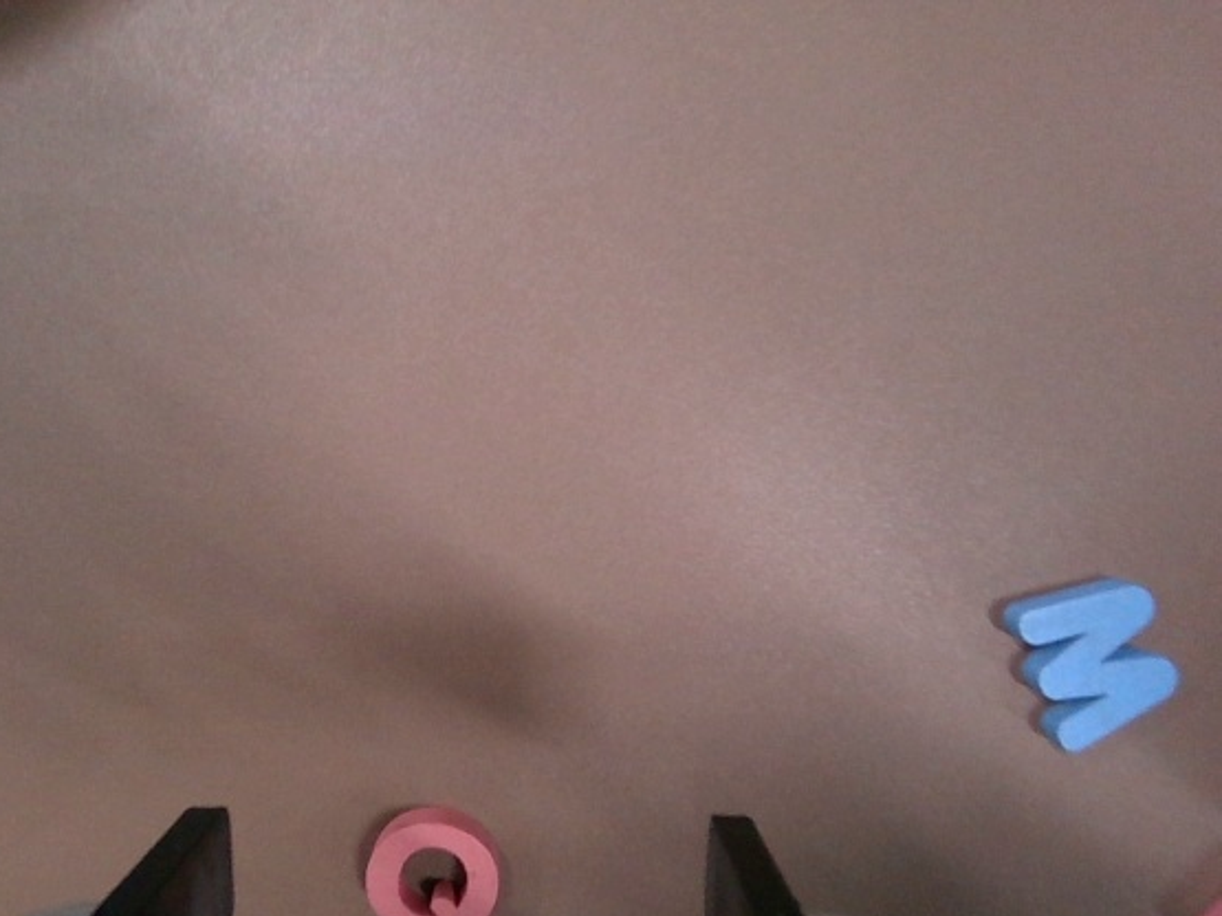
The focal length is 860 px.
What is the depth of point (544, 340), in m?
0.194
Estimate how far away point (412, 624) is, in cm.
20.6
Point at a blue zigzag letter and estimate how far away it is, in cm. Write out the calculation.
Position in the image: (1086, 666)
Opposite edges: (1071, 589), (1119, 728)
Size in pixels = √((1119 − 1071)² + (728 − 589)²) = 147 px
True size ≈ 3.7 cm
Depth = focal length × true size ÷ size in pixels = 860 × 3.7 ÷ 147 = 21.6 cm
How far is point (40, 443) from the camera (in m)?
0.197
